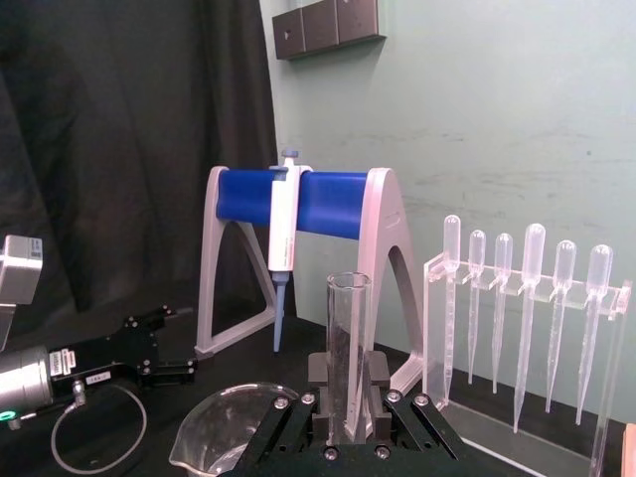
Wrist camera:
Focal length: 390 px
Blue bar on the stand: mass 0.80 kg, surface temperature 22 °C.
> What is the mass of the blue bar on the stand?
0.80 kg
> I'm trying to figure out if point (x=286, y=371) or the tube at (x=349, y=334) is closer to the camera. Which?
The tube at (x=349, y=334).
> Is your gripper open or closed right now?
Your gripper is closed around a clear glass tube.
> Compute the norm of the vector from the tube at (x=349, y=334) to point (x=387, y=67).
0.739 metres.
> Is point (x=131, y=249) at less than 2 metres from the camera?
Yes.
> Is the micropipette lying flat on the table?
No, it is hanging upright on the stand.
> depth from camera for point (x=387, y=67)
0.766 metres.
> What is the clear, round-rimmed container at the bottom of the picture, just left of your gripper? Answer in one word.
Beaker
